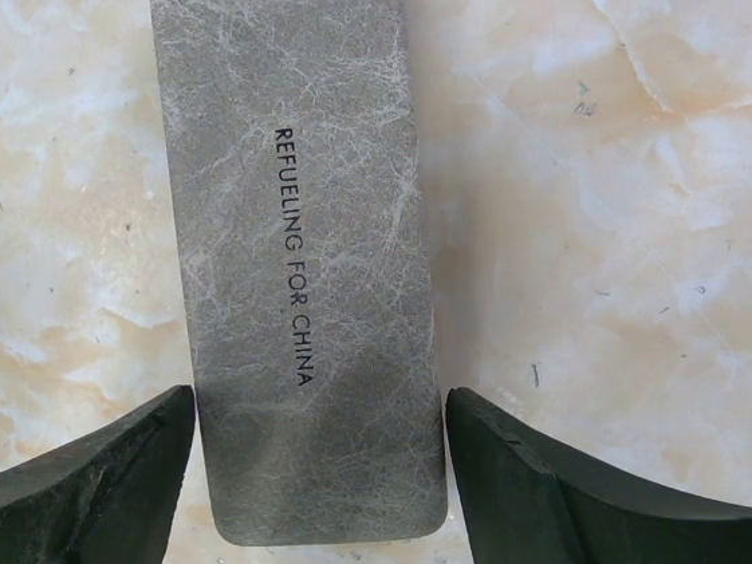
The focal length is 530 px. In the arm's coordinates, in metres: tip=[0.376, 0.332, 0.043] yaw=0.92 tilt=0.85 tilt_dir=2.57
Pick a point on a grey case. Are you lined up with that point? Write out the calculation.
Grey case: at (287, 99)
Where the gripper would land, going straight down: (320, 397)
Offset right in the image ≈ -0.007 m
Offset up in the image ≈ 0.078 m
Image right, in the arm's axes = (cos(yaw), sin(yaw)) = (cos(0.92), sin(0.92)) = (0.606, 0.796)
Image up, in the arm's axes = (-sin(yaw), cos(yaw)) = (-0.796, 0.606)
Move = offset right × image right + offset up × image up = -0.007 × (0.606, 0.796) + 0.078 × (-0.796, 0.606) = (-0.066, 0.042) m
Target = tip + move = (0.376, 0.332) + (-0.066, 0.042) = (0.310, 0.374) m
Distance to move = √((-0.066)² + 0.042²) = 0.078 m
Lined up (within 0.02 m)? 0.078 ≥ 0.02, so no
